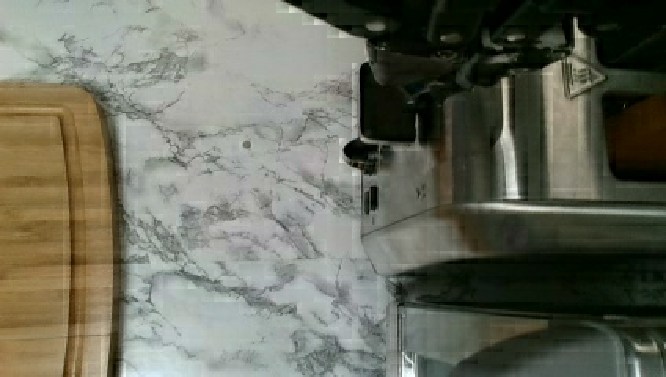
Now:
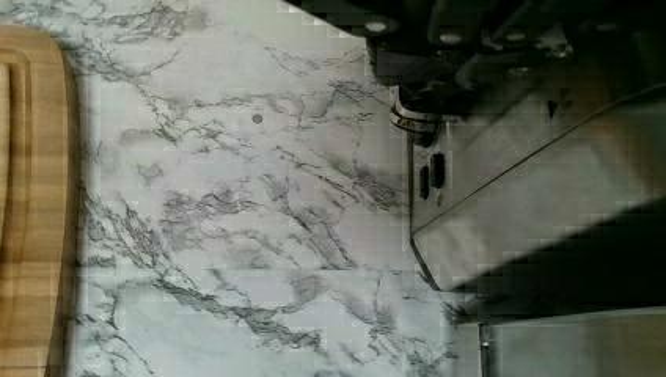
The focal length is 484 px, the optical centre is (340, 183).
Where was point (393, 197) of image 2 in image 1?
[351, 202]
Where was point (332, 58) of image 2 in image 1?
[305, 91]
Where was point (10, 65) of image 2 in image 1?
[59, 116]
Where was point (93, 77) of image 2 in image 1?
[119, 117]
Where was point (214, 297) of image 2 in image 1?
[220, 281]
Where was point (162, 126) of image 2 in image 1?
[175, 154]
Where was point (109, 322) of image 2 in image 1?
[147, 301]
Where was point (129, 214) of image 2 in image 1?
[156, 223]
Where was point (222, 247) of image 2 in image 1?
[224, 245]
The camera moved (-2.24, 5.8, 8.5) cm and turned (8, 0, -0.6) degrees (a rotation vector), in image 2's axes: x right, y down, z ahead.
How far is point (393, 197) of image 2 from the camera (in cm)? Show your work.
Match in image 1: (351, 202)
Lens distortion: small
With the camera's turn undone = (351, 202) rotated by (-8, 0, 0.6) degrees = (351, 271)
Disparity in y = 271 - 197 = 74 px
Pixels from centre = 271 - 183 = 88 px
Depth = (focal length * move down - pixels from centre * move ahead) / disparity = (484 * 5.8 - 88 * 8.5) / 74 = (2807.2 - 748) / 74 = 2059.2 / 74 = 27.8 cm
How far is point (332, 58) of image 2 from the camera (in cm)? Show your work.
Match in image 1: (305, 91)
Lens distortion: small
With the camera's turn undone = (305, 91) rotated by (-8, 0, 0.6) degrees = (306, 159)
Disparity in y = 159 - 58 = 101 px
Pixels from centre = 159 - 183 = -24 px
Depth = (focal length * move down - pixels from centre * move ahead) / disparity = (484 * 5.8 - (-24) * 8.5) / 101 = (2807.2 - (-204)) / 101 = 3011.2 / 101 = 29.8 cm
